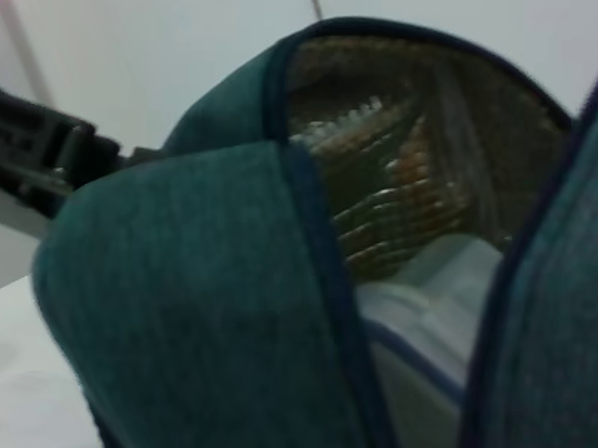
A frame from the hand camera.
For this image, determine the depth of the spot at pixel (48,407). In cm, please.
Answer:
I'd estimate 54.1 cm.
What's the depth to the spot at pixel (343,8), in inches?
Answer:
It's about 23.6 in away.
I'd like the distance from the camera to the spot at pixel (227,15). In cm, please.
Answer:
Looks like 71.4 cm.
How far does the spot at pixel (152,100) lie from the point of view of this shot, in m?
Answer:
That's 0.913 m.
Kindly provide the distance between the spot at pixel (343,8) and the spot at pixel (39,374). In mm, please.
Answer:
About 315 mm, straight-line.
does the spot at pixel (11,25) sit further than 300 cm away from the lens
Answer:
No.
